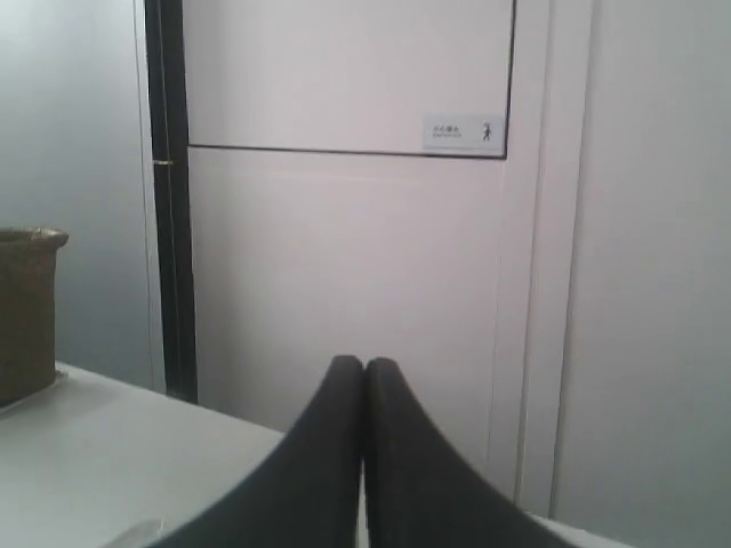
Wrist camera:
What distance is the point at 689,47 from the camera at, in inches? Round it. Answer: 34 in.
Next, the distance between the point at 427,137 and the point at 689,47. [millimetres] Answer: 439 mm.
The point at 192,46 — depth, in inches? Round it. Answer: 52 in.
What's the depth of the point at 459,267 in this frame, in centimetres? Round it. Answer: 108 cm.
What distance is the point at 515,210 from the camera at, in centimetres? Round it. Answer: 101 cm.
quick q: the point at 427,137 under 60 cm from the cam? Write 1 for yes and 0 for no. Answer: 0
